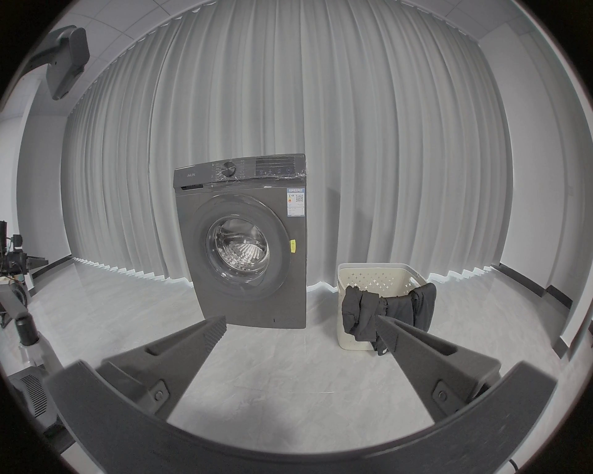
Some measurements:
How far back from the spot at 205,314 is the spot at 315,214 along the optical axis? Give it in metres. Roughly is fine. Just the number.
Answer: 0.25
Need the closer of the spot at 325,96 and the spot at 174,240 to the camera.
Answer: spot at 325,96
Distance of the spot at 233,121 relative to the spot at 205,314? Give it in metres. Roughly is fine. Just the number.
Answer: 1.29
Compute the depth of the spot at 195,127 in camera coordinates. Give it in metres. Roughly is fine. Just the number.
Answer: 0.89
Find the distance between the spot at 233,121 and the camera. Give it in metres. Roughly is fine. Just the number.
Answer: 0.96
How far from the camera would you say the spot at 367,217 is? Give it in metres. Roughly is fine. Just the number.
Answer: 1.02
